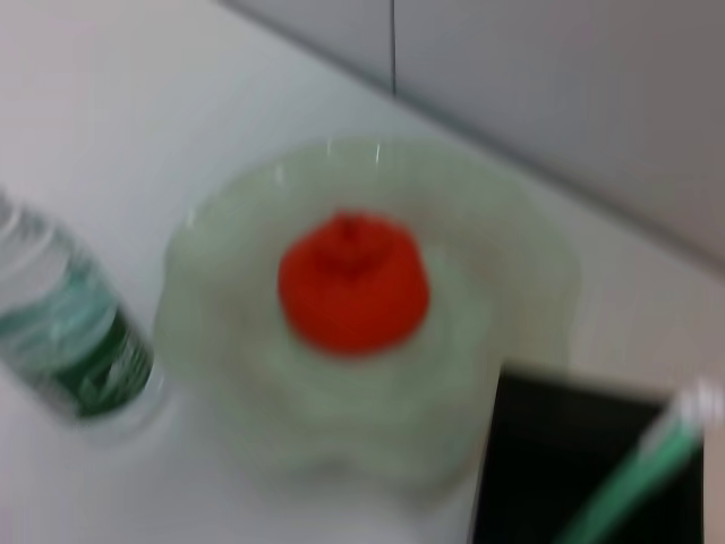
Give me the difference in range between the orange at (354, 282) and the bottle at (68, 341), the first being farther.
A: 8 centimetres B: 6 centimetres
B
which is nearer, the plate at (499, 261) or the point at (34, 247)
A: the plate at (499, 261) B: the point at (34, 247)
B
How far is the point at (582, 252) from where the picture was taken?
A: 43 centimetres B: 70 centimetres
A
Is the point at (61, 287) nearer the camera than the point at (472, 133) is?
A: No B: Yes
B
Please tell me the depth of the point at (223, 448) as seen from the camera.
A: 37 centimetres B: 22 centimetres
A
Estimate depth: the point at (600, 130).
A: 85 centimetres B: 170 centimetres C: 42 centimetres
C
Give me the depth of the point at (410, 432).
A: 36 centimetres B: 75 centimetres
A
